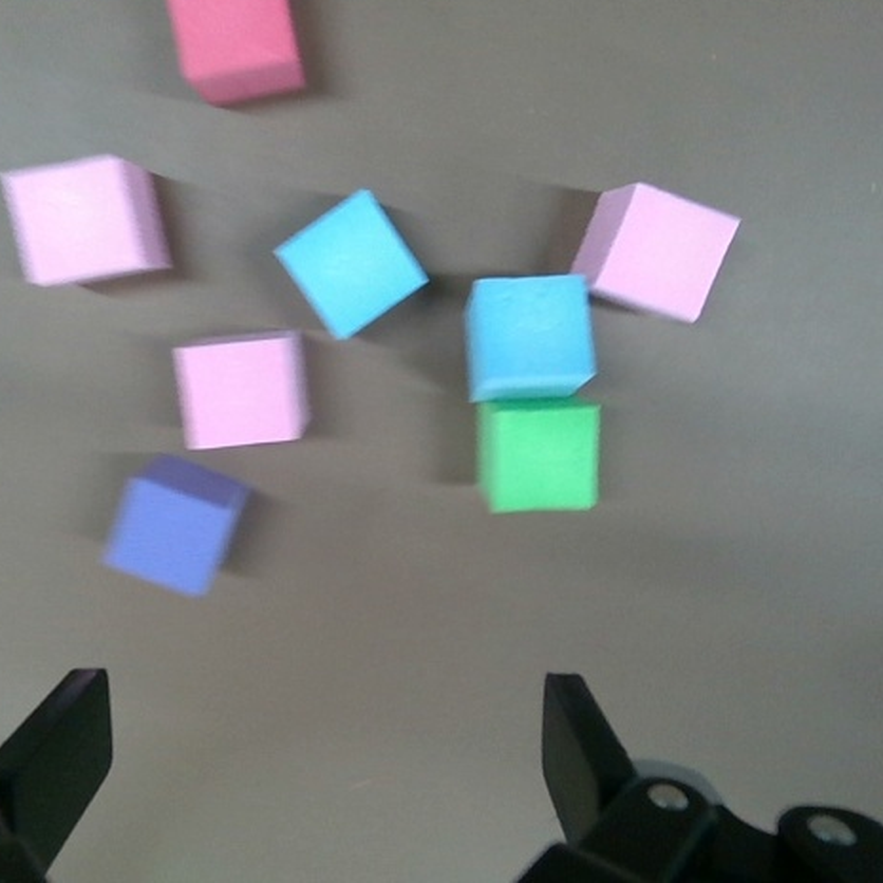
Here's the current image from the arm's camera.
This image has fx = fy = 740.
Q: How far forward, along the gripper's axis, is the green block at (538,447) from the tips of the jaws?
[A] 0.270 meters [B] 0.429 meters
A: A
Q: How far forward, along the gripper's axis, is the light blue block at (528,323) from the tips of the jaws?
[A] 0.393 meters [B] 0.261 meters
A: B
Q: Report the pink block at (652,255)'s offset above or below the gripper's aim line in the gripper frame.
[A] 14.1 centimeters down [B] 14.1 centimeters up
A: B
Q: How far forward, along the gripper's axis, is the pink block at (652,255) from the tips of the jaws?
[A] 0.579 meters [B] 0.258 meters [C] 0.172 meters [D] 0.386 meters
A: B
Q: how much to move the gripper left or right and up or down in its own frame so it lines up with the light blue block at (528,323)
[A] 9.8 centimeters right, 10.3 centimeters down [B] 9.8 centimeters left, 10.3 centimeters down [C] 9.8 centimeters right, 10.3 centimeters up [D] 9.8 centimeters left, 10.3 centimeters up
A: C
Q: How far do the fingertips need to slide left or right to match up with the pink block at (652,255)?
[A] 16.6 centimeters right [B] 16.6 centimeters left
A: A
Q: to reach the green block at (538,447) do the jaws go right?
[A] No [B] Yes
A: B
